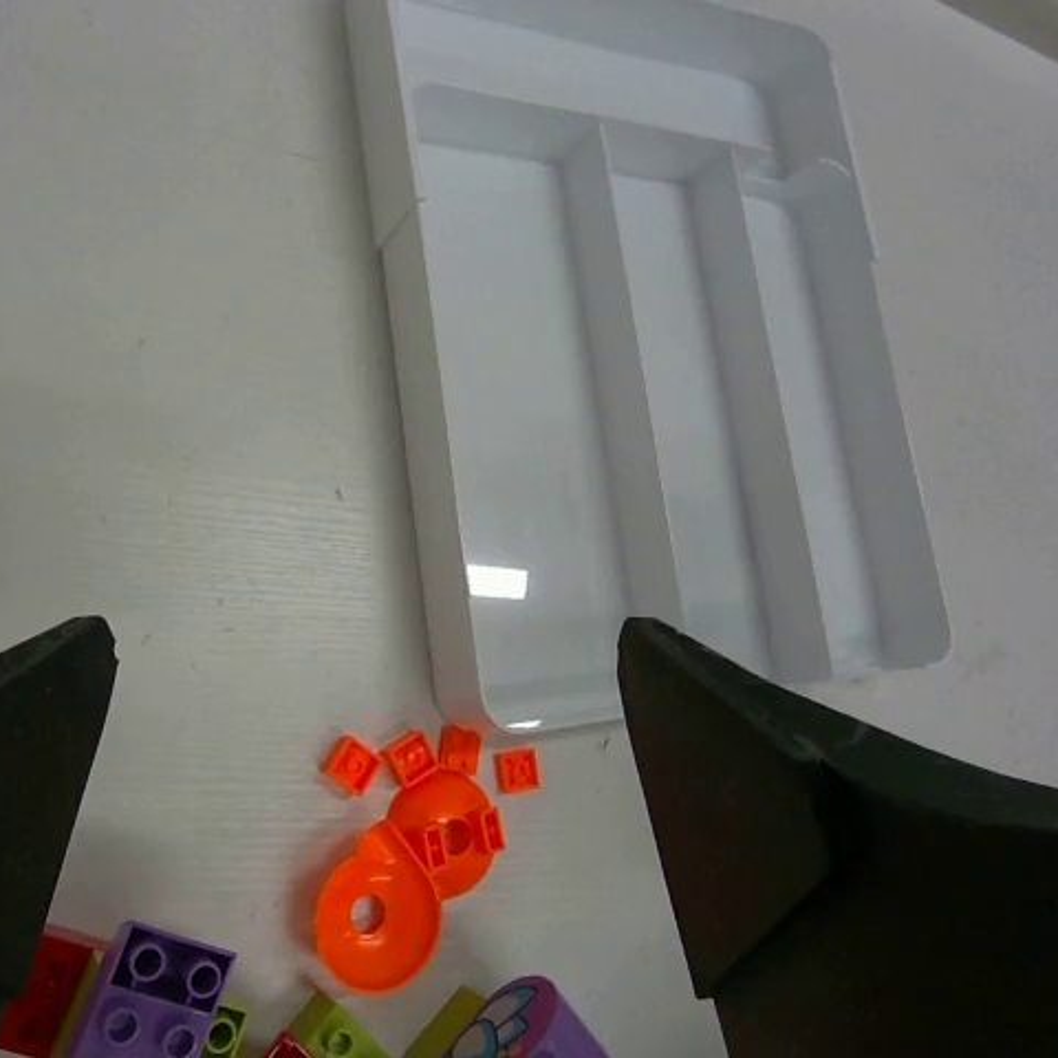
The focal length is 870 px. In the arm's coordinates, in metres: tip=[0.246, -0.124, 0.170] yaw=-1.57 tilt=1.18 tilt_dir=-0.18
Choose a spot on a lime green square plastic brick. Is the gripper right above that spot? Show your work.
Lime green square plastic brick: at (325, 1026)
Where the gripper would land: (202, 702)
Offset right in the image ≈ 0.043 m
Offset up in the image ≈ -0.105 m
Image right, in the arm's axes = (cos(yaw), sin(yaw)) = (cos(-1.57), sin(-1.57)) = (0.001, -1.000)
Image up, in the arm's axes = (-sin(yaw), cos(yaw)) = (1.000, 0.001)
Move = offset right * image right + offset up * image up = 0.043 * (0.001, -1.000) + (-0.105) * (1.000, 0.001) = (-0.105, -0.043) m
Goal = tip + move = (0.246, -0.124) + (-0.105, -0.043) = (0.141, -0.167) m
Length of the move = sqrt((-0.105)^2 + (-0.043)^2) = 0.113 m
Lined up (within 0.02 m)? 0.113 >= 0.02, so no
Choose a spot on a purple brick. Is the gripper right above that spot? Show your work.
Purple brick: at (153, 1001)
Where the gripper would land: (202, 702)
Offset right in the image ≈ -0.018 m
Offset up in the image ≈ -0.081 m
Image right, in the arm's axes = (cos(yaw), sin(yaw)) = (cos(-1.57), sin(-1.57)) = (0.001, -1.000)
Image up, in the arm's axes = (-sin(yaw), cos(yaw)) = (1.000, 0.001)
Move = offset right * image right + offset up * image up = -0.018 * (0.001, -1.000) + (-0.081) * (1.000, 0.001) = (-0.081, 0.018) m
Goal = tip + move = (0.246, -0.124) + (-0.081, 0.018) = (0.165, -0.106) m
Length of the move = sqrt((-0.081)^2 + 0.018^2) = 0.083 m
Lined up (within 0.02 m)? 0.083 >= 0.02, so no
